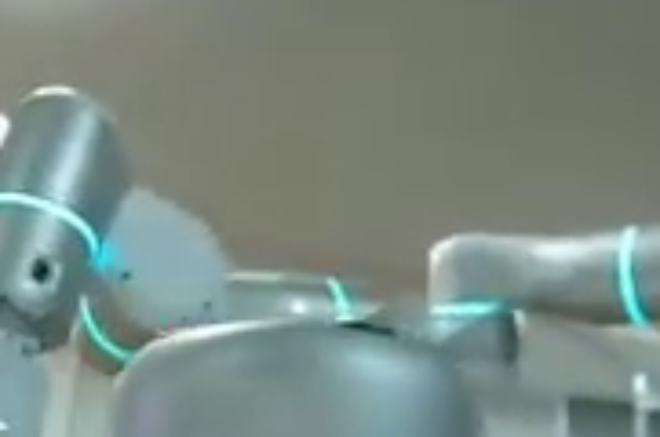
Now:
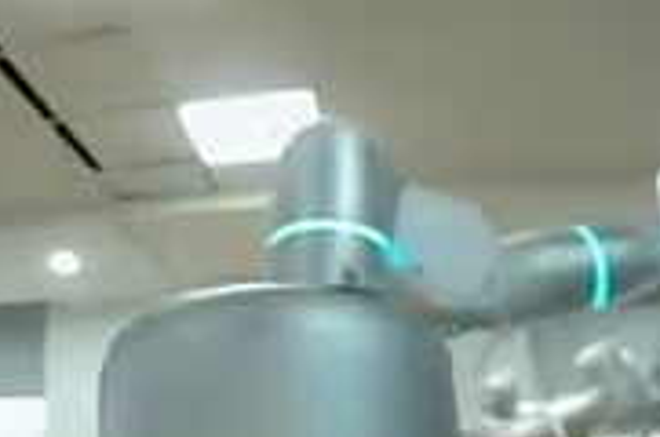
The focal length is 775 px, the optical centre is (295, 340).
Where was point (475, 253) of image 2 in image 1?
[197, 276]
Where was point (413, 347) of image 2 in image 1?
moved
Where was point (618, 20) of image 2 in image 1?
[440, 124]
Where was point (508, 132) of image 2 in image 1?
[304, 216]
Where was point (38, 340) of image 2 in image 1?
out of view
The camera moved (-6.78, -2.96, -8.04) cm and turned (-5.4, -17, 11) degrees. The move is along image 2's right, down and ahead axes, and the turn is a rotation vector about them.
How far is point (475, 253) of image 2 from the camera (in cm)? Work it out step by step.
In image 1: (197, 276)
Lens distortion: small
Without the rotation = (197, 276) rotated by (5.4, 17, -11) degrees = (410, 199)
Parallax in x = 410 - 475 = -65 px
Pixels from centre = 410 - 295 = 115 px
Depth = (focal length * move right - pixels from centre * move ahead) / parallax = (775 * (-6.78) - 115 * (-8.04)) / (-65) = (-5254.5 - (-924.6)) / (-65) = -4329.9 / (-65) = 66.6 cm
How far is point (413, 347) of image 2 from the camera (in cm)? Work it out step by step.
In image 1: it moved, so can't triangulate
Depth ≈ 9.5 cm
